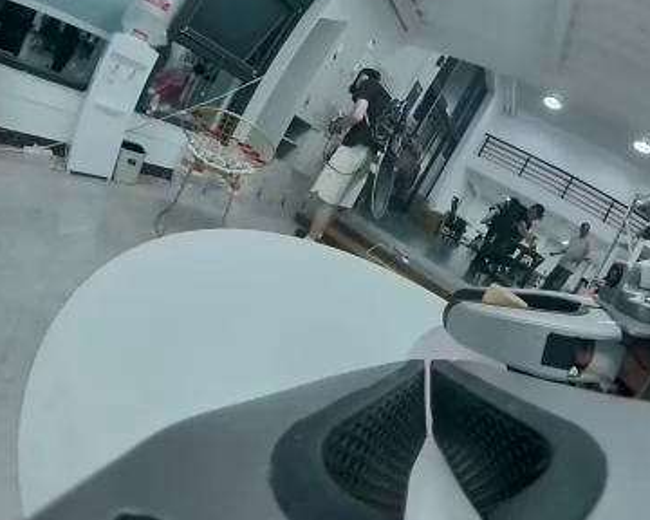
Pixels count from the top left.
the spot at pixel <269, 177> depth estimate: 2.409 m
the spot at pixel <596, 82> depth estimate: 1.479 m
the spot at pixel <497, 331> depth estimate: 0.124 m
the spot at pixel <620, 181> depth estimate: 2.629 m
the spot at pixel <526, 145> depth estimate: 3.542 m
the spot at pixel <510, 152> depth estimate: 3.726 m
